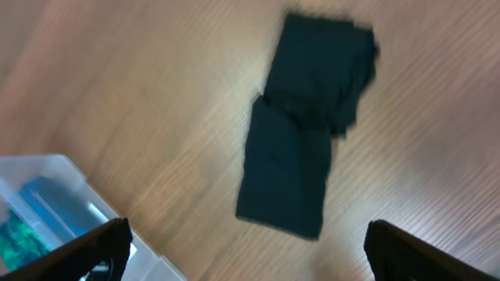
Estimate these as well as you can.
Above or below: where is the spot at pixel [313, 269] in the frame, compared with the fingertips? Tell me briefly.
In the frame, the spot at pixel [313, 269] is below the fingertips.
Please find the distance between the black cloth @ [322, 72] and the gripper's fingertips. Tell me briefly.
Distance from the fingertips to the black cloth @ [322, 72]: 27.0 cm.
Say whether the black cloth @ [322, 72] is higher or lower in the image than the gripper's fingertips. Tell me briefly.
In the image, the black cloth @ [322, 72] appears higher than the gripper's fingertips.
